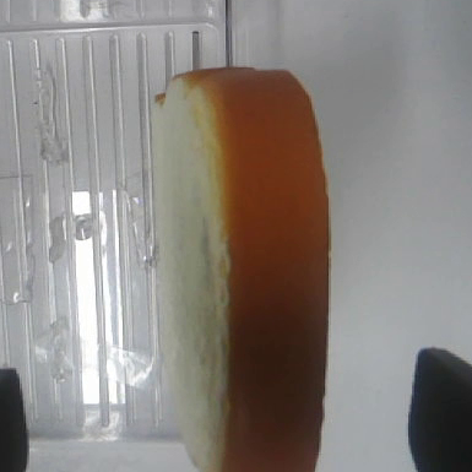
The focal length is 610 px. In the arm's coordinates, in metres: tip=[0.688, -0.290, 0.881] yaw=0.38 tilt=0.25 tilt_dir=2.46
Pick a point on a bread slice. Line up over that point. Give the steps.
Bread slice: at (239, 180)
Going straight down, the gripper lands at: (208, 398)
Offset right in the image ≈ 0.006 m
Offset up in the image ≈ 0.043 m
Image right, in the arm's axes = (cos(yaw), sin(yaw)) = (cos(0.38), sin(0.38)) = (0.929, 0.371)
Image up, in the arm's axes = (-sin(yaw), cos(yaw)) = (-0.371, 0.929)
Move = offset right × image right + offset up × image up = 0.006 × (0.929, 0.371) + 0.043 × (-0.371, 0.929) = (-0.010, 0.042) m
Goal = tip + move = (0.688, -0.290) + (-0.010, 0.042) = (0.678, -0.248) m
Length of the move = √((-0.010)² + 0.042²) = 0.043 m
Lined up to begin with (within 0.02 m)? 0.043 ≥ 0.02, so no
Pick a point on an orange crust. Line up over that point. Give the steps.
Orange crust: at (275, 197)
Going straight down, the gripper lands at: (208, 398)
Offset right in the image ≈ 0.013 m
Offset up in the image ≈ 0.040 m
Image right, in the arm's axes = (cos(yaw), sin(yaw)) = (cos(0.38), sin(0.38)) = (0.929, 0.371)
Image up, in the arm's axes = (-sin(yaw), cos(yaw)) = (-0.371, 0.929)
Move = offset right × image right + offset up × image up = 0.013 × (0.929, 0.371) + 0.040 × (-0.371, 0.929) = (-0.003, 0.042) m
Goal = tip + move = (0.688, -0.290) + (-0.003, 0.042) = (0.685, -0.248) m
Length of the move = √((-0.003)² + 0.042²) = 0.042 m
Lined up to begin with (within 0.02 m)? 0.042 ≥ 0.02, so no
